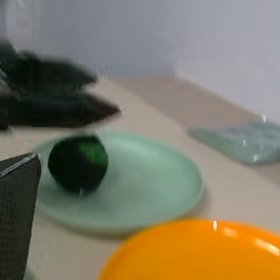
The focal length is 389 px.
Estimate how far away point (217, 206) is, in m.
0.412
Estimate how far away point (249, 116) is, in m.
0.696
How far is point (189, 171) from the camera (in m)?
0.449
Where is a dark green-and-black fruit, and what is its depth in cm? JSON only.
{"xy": [79, 162], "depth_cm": 38.1}
